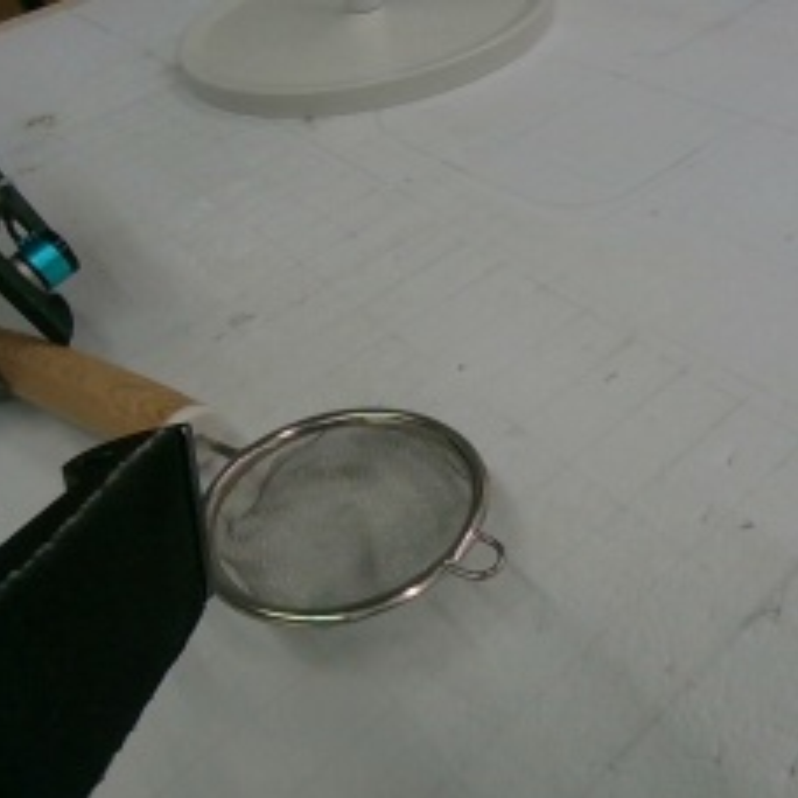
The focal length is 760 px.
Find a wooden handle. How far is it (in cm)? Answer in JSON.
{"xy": [78, 386], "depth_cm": 21.7}
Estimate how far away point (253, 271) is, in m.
0.276
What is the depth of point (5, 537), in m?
0.204
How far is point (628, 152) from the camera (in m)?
0.299
